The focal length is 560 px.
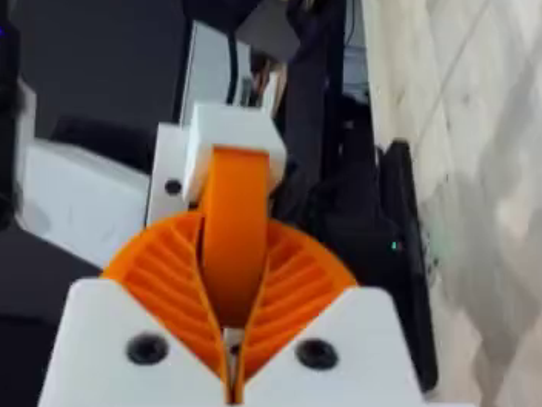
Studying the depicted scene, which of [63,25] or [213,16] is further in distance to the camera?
[63,25]

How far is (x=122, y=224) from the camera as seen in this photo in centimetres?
29.6

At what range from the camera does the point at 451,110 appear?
0.417 meters

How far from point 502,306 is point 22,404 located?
166.6cm

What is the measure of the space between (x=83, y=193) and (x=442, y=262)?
0.808 feet

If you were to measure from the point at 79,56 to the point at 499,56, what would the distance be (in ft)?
8.084

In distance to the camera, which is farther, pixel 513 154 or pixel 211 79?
pixel 211 79

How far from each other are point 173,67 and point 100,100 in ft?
1.248

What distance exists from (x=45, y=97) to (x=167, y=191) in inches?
93.87

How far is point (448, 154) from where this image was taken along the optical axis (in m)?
0.415

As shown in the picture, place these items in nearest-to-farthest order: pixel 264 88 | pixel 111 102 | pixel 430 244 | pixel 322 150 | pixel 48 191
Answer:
pixel 48 191 < pixel 430 244 < pixel 322 150 < pixel 264 88 < pixel 111 102

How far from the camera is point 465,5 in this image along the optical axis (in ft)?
1.361

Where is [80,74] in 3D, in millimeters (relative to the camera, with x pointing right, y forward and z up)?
(-868, 2484, 588)

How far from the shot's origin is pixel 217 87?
258.6 centimetres

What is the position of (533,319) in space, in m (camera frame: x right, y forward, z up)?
(0.132, 0.302, -0.059)

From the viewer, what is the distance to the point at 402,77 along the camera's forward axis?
0.519 m

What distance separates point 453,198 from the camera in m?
0.399

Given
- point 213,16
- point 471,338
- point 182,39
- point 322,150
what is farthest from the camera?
point 182,39

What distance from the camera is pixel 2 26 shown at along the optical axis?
28.8cm

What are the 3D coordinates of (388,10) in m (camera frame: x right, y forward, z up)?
(0.116, 0.573, 0.194)

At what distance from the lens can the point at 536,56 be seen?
0.327 meters

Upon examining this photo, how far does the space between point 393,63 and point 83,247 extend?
14.18 inches

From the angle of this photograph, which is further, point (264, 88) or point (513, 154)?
point (264, 88)
